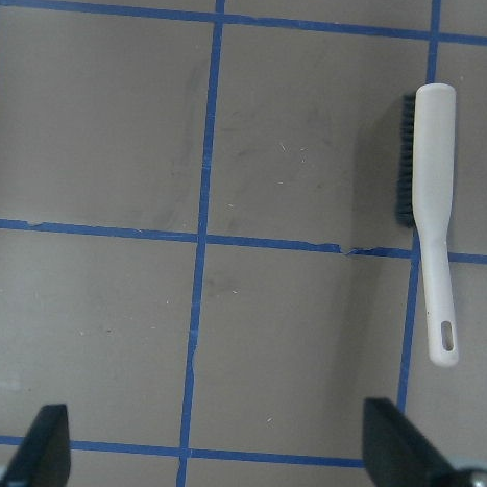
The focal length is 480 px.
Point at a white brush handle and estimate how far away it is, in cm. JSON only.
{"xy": [435, 98], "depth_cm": 47.3}
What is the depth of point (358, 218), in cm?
52.8
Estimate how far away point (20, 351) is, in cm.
52.8
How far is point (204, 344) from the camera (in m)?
0.531
